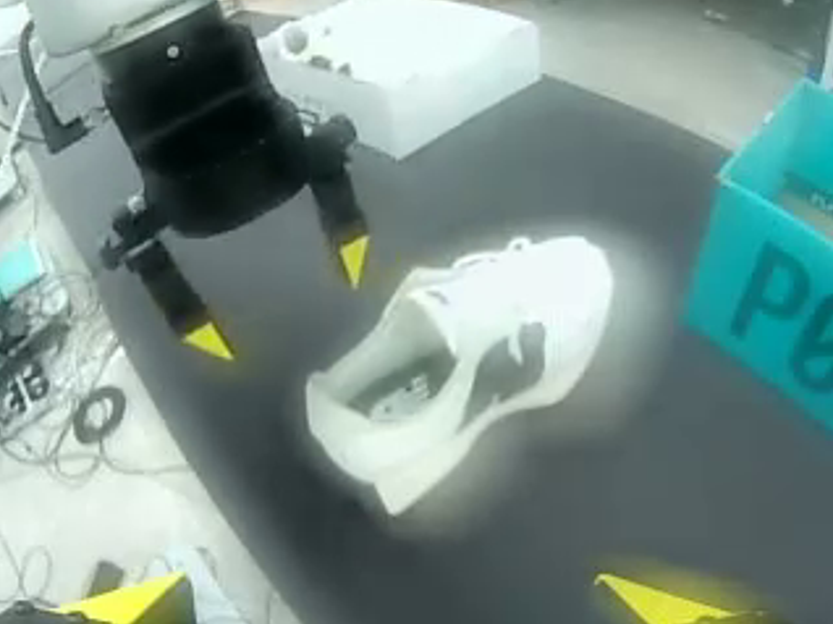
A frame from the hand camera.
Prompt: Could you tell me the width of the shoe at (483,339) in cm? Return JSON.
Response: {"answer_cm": 12}

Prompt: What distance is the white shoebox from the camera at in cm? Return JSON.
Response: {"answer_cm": 60}

